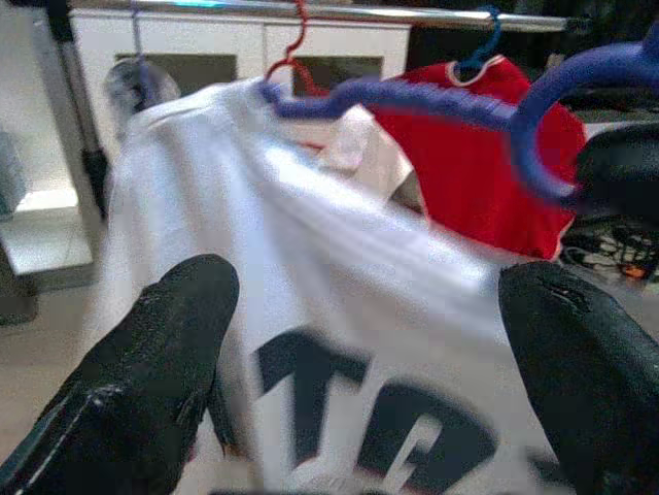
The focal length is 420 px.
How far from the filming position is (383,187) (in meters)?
0.534

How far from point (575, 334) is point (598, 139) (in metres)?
0.073

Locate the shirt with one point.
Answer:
(308, 310)

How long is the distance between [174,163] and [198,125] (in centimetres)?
2.1

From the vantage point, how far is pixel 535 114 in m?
0.120

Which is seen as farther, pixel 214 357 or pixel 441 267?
pixel 441 267

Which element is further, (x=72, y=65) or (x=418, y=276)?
(x=72, y=65)

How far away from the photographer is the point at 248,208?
0.630ft

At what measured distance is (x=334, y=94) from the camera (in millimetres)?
158

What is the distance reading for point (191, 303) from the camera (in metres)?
0.077

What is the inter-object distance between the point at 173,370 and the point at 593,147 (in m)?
0.121

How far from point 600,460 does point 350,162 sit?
19.37 inches

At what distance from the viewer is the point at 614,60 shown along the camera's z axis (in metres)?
0.105

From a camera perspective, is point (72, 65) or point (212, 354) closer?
point (212, 354)

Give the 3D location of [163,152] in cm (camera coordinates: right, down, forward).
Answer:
(-7.7, -4.2, 18.6)

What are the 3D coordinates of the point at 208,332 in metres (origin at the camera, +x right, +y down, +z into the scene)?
(-0.025, 0.017, 0.083)

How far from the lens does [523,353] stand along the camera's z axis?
87mm

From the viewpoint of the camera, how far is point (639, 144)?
4.32 inches
